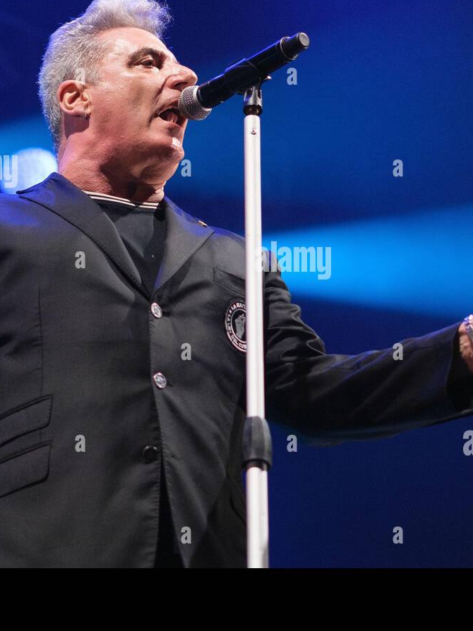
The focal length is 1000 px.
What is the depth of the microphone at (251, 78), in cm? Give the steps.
Opposite edges: (180, 110), (309, 41)
Actual span across the line of sight ≈ 26.2 cm
Apparent span = √((309 − 180)² + (110 − 41)²) = 146 px
Depth = focal length × actual span ÷ apparent span = 1000 × 26.2 ÷ 146 = 179.5 cm
